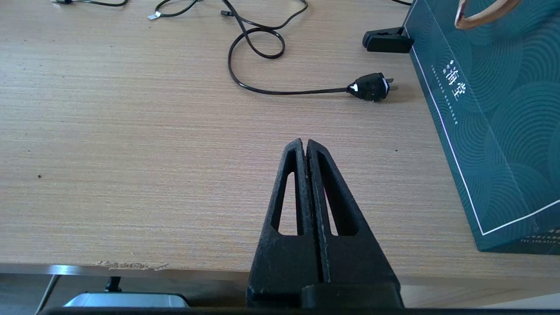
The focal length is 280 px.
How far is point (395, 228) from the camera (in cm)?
27.1
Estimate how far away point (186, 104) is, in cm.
33.3
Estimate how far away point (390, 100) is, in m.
0.352
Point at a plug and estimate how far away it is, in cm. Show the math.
Pixel: (370, 88)
Edge pixels: (367, 75), (376, 101)
Size in the image = sqrt((376 - 367)^2 + (101 - 75)^2) = 28 px
True size ≈ 3.3 cm
Distance = focal length * true size / size in the image = 280 * 3.3 / 28 = 33.0 cm
